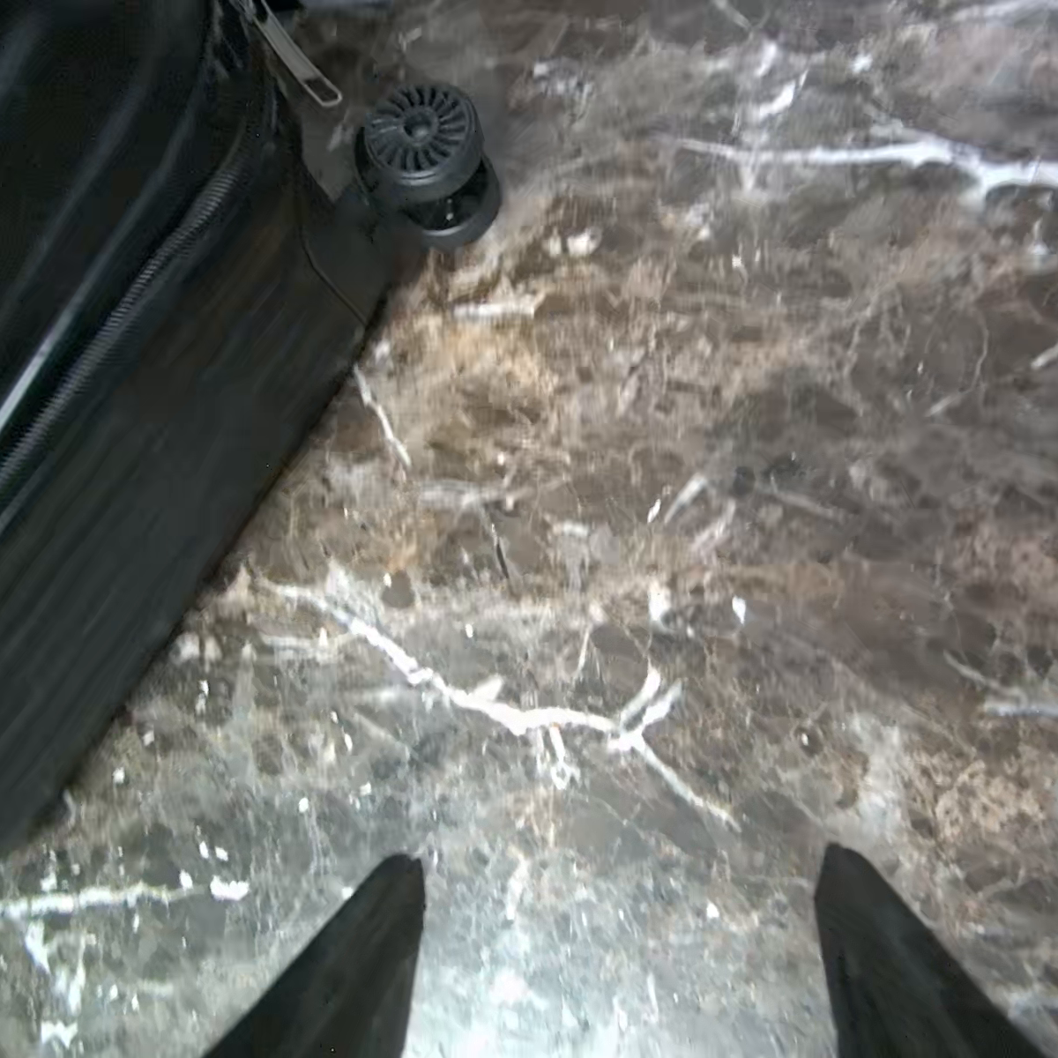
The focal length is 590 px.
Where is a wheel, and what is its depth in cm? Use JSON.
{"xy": [421, 137], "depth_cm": 27.0}
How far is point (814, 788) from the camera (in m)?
0.202
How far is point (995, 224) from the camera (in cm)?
23.7
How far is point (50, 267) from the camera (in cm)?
16.5
